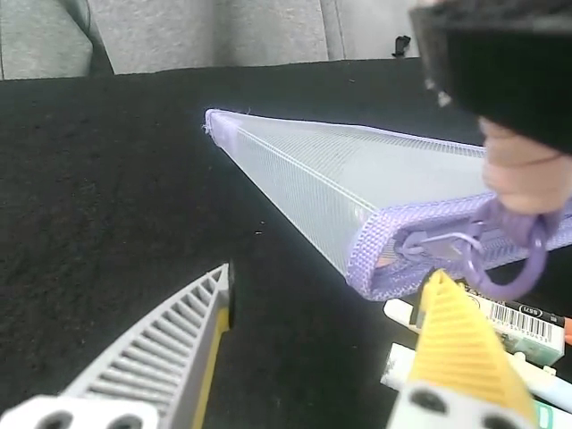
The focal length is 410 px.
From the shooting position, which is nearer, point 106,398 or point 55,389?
point 106,398

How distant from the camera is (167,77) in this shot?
373 millimetres

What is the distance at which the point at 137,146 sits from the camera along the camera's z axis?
0.332m

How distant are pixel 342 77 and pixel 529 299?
23.6cm

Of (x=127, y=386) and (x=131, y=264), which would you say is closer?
(x=127, y=386)

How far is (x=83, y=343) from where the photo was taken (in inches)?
8.81

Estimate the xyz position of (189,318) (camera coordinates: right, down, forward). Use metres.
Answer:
(-0.022, 0.028, 0.105)

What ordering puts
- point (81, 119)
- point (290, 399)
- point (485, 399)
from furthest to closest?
point (81, 119), point (290, 399), point (485, 399)

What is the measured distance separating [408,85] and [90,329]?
31.5 cm

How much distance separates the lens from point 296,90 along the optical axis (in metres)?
0.363

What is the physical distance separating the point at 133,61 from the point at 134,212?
1.215ft

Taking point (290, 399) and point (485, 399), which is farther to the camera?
point (290, 399)

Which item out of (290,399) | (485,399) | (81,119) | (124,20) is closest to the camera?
(485,399)

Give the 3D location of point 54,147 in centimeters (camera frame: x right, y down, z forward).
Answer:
(-18.2, -5.0, 33.4)

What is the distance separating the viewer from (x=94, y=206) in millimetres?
294

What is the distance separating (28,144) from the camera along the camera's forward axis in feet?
1.111

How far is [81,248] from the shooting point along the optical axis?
26.9cm

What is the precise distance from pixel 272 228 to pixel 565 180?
21.0cm

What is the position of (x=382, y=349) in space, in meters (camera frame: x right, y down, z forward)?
(0.057, 0.074, 0.216)

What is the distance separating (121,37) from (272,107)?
31.7cm

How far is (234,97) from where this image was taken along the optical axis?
14.26 inches

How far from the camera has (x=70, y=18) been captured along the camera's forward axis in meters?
0.521

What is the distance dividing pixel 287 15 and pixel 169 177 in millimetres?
374
